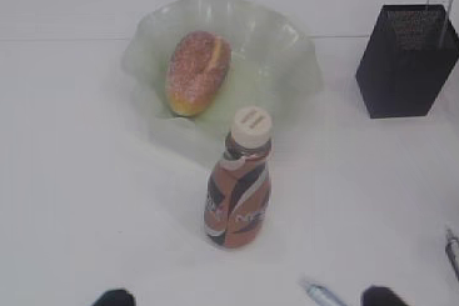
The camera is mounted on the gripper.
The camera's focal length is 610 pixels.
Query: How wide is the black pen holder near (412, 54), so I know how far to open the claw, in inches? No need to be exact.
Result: 4 in
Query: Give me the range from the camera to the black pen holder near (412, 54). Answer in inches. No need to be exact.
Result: 25 in
